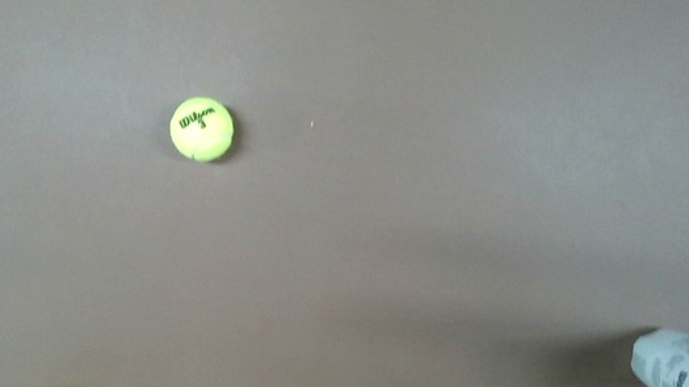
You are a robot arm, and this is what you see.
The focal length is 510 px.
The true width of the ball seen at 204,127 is 6.9 centimeters.
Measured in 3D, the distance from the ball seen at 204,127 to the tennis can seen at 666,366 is 55.1 centimeters.
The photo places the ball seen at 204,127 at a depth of 53.4 centimeters.
